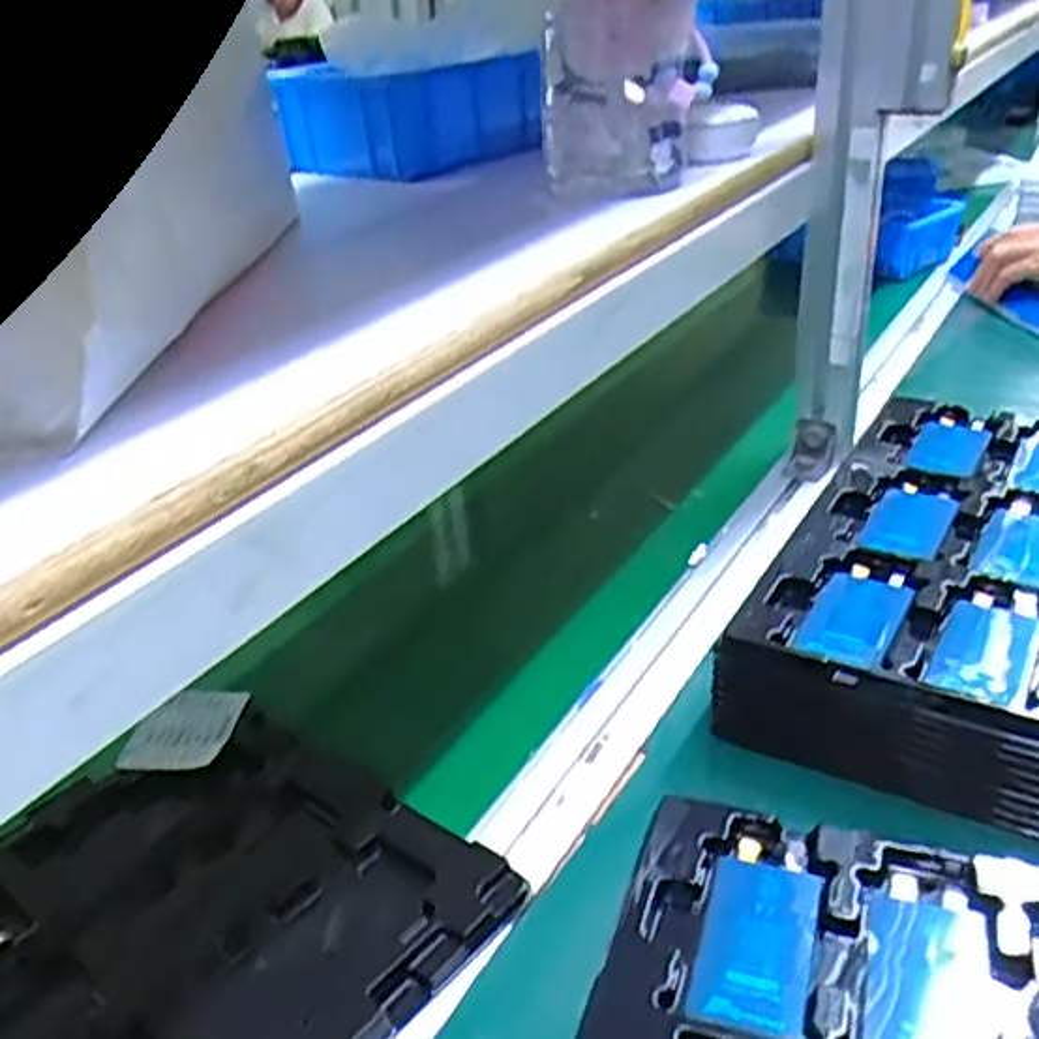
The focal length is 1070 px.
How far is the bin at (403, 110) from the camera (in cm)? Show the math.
Edges: (281, 127), (541, 113)
Physical size ~ 17.4 cm
Size in pixels = sqrt((541 - 281)**2 + (127 - 113)**2) = 260 px
Depth = focal length * physical size / size in pixels = 1070 * 17.4 / 260 = 71.6 cm
